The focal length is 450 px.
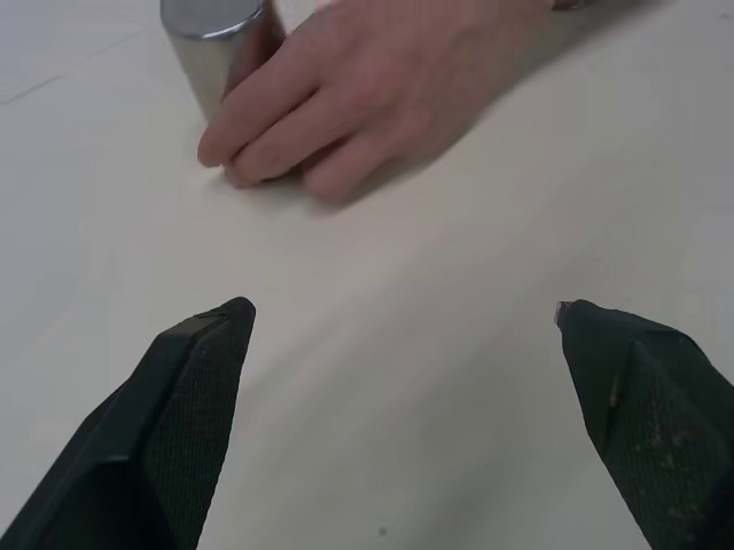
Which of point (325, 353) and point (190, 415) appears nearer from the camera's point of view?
point (190, 415)

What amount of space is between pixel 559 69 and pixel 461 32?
0.081 metres

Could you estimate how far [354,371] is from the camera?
182 millimetres

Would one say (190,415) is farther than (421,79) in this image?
No

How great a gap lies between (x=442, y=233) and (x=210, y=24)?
0.135 m

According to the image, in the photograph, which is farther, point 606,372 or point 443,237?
point 443,237

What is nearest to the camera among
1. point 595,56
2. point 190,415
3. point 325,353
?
point 190,415

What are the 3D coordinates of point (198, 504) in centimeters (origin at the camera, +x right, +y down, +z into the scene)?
(-2.7, 3.7, 7.2)

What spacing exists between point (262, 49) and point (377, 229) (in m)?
0.096

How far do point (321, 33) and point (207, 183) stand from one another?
100 millimetres

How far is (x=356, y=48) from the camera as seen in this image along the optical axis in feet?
0.609

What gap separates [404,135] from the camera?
201 mm

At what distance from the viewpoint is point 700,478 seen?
59 mm

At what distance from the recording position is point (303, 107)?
0.195 m

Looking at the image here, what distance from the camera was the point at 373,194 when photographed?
0.227m

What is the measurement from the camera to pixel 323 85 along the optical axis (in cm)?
19.1

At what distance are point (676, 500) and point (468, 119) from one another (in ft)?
0.689

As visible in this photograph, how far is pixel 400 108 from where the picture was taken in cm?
19.6

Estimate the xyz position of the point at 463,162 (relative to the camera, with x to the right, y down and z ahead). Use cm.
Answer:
(4.9, -5.8, 22.9)

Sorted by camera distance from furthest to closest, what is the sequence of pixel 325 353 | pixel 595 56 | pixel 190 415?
pixel 595 56
pixel 325 353
pixel 190 415

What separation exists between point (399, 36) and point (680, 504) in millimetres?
185

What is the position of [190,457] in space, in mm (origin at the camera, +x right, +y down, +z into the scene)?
(-27, 28, 69)

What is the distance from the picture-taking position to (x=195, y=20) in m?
0.189
